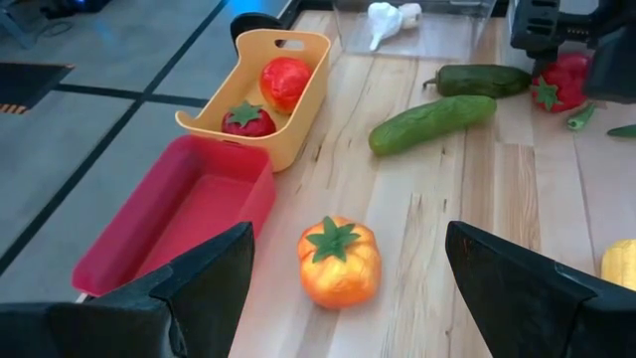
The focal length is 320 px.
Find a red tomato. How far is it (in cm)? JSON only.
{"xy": [285, 75], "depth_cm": 42.4}
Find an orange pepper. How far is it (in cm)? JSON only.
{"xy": [339, 254], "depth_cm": 26.6}
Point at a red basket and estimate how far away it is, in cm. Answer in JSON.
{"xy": [206, 190], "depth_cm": 40.1}
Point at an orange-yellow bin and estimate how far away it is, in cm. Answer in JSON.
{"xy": [259, 50], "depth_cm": 47.6}
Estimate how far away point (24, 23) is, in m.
2.700
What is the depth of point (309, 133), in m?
0.442
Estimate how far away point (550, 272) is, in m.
0.068
